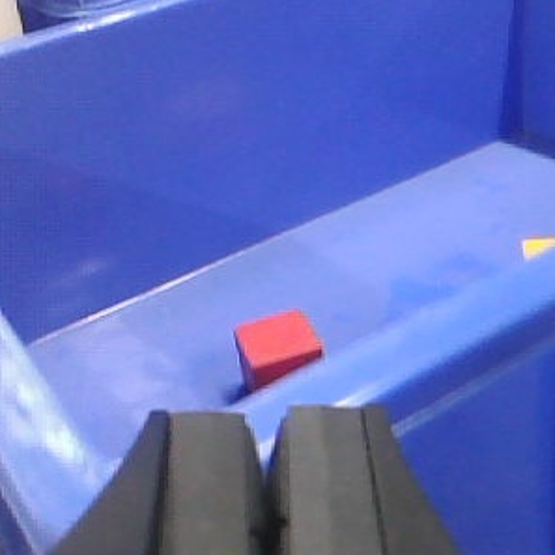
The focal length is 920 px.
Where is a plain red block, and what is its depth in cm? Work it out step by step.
Pixel: (275, 344)
Opposite edges: (242, 360), (311, 326)
Apparent span = √((311 − 242)² + (360 − 326)²) = 77 px
True span ≈ 3.7 cm
Distance = focal length × true span / apparent span = 920 × 3.7 / 77 = 44.2 cm
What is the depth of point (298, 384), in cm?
19.5
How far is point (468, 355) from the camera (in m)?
0.204
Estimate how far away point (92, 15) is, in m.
0.492
